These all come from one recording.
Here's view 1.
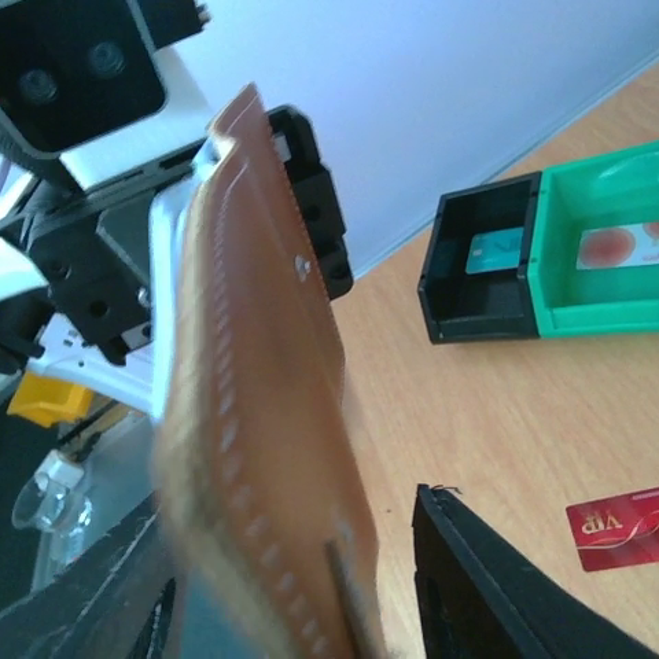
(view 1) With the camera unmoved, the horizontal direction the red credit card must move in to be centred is left.
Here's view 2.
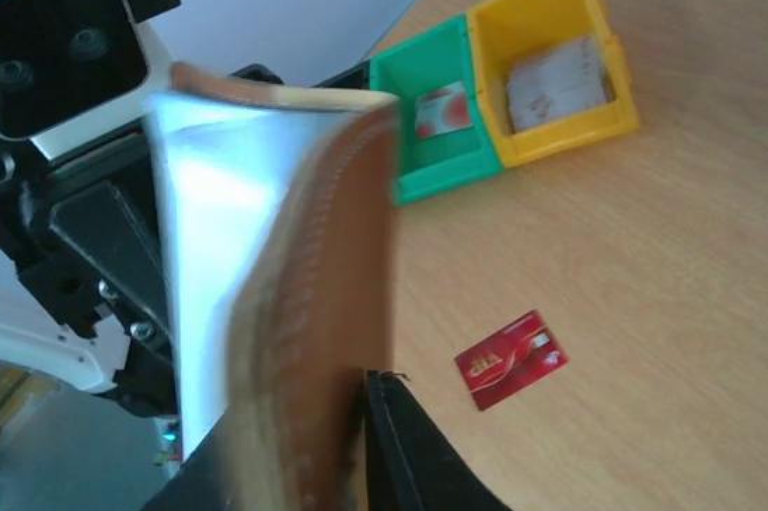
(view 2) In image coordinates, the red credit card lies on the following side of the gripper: right.
